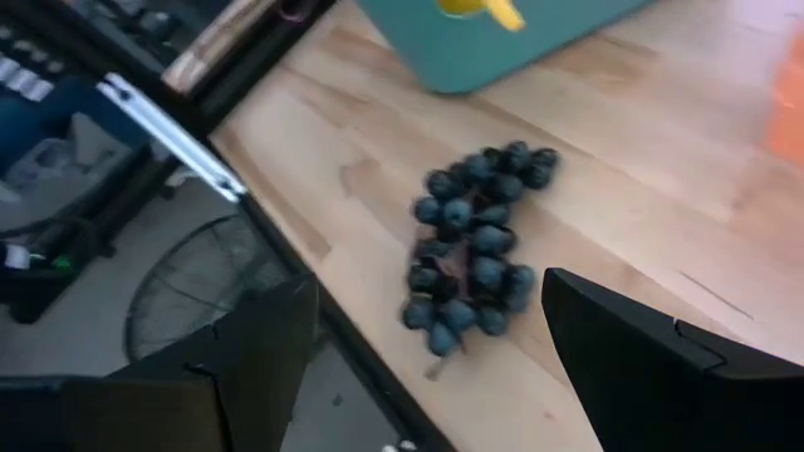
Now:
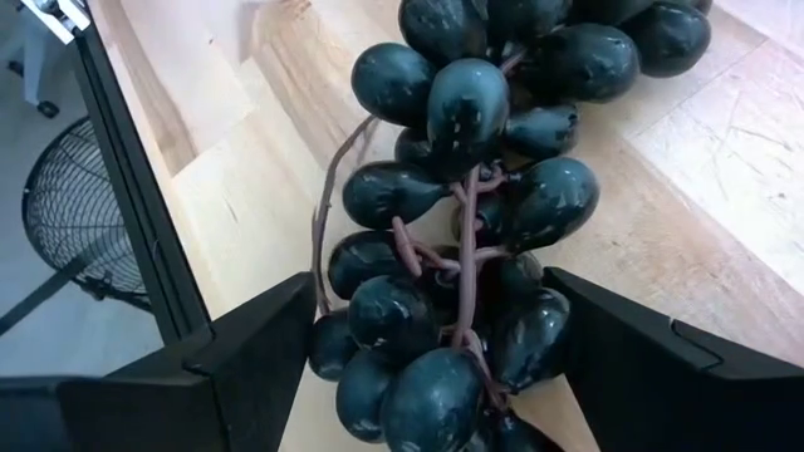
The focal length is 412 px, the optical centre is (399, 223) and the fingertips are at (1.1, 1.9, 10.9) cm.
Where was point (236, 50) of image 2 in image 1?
[342, 192]
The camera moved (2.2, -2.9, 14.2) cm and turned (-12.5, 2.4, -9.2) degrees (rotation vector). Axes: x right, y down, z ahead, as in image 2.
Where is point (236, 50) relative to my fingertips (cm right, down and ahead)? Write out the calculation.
Match in image 1: (342, 192)
Lens distortion: small
With the camera's turn undone = (342, 192) rotated by (12.5, -2.4, 9.2) degrees = (335, 88)
Disparity in x = 335 - 236 = 99 px
Pixels from centre = 335 - 399 = -64 px
Depth = (focal length * move right - pixels from centre * move ahead) / disparity = (412 * 2.2 - (-64) * 14.2) / 99 = (906.4 - (-908.8)) / 99 = 1815.2 / 99 = 18.3 cm
Right of the camera = (x - centre x) * depth / focal length = (236 - 399) * 18.3 / 412 = -7.2 cm
Down from the camera = (y - centre y) * depth / focal length = (50 - 223) * 18.3 / 412 = -7.7 cm
Offset = (right, down, depth) - fingertips = (-7.2, -7.7, 18.3) - (1.1, 1.9, 10.9) = (-8.3, -9.6, 7.4) cm
Between the fingers? no
